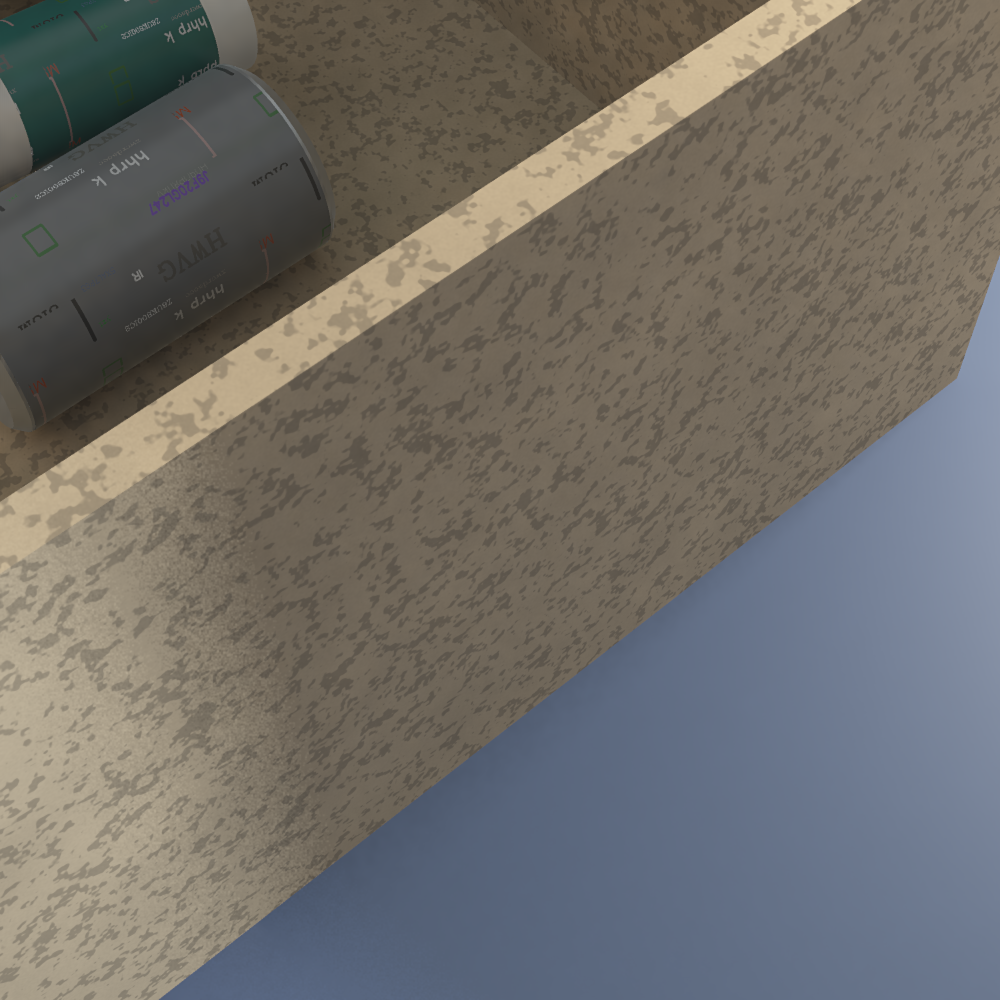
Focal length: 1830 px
<question>Check whether the distance from the camera to pixel (x=194, y=810) is below 30 in. Yes or no?</question>
<answer>Yes.</answer>
<question>the camera and pixel (x=776, y=21) less than 9.2 in apart? Yes or no?</question>
<answer>No.</answer>
<question>Depth to pixel (x=235, y=141), please. Tell me briefly.</question>
<answer>Depth: 21.9 in.</answer>
<question>which is nearer, pixel (x=350, y=391) or pixel (x=162, y=306)
Tell me briefly.</question>
<answer>Pixel (x=350, y=391).</answer>
<question>How far from the camera would you say pixel (x=12, y=8) is? Tell me briefly.</question>
<answer>Roughly 26.6 in from the viewpoint.</answer>
